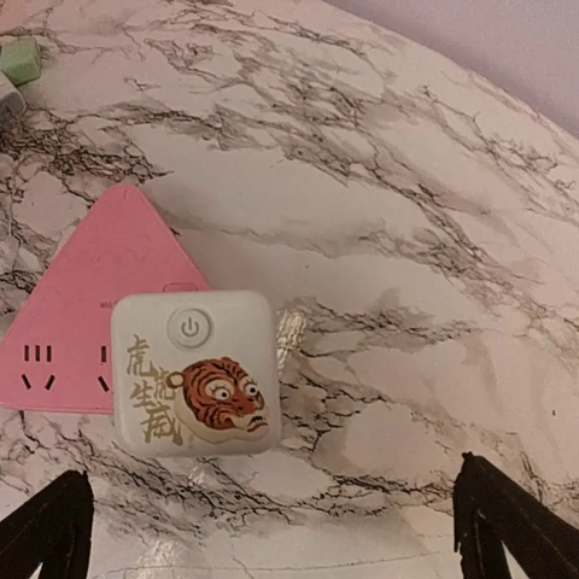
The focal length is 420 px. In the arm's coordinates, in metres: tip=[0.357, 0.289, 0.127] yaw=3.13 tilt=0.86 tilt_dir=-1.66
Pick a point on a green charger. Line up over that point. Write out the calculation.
Green charger: at (17, 57)
Where the gripper would land: (247, 474)
Gap right in the image: about -0.201 m
Gap up in the image: about 0.299 m
Image right, in the arm's axes = (cos(yaw), sin(yaw)) = (cos(3.13), sin(3.13)) = (-1.000, 0.012)
Image up, in the arm's axes = (-sin(yaw), cos(yaw)) = (-0.012, -1.000)
Move = gap right * image right + gap up * image up = -0.201 * (-1.000, 0.012) + 0.299 * (-0.012, -1.000) = (0.197, -0.301) m
New position = tip + move = (0.357, 0.289) + (0.197, -0.301) = (0.554, -0.012) m
Distance to move = sqrt(0.197^2 + (-0.301)^2) = 0.360 m
Already lined up (within 0.02 m)? 0.360 >= 0.02, so no
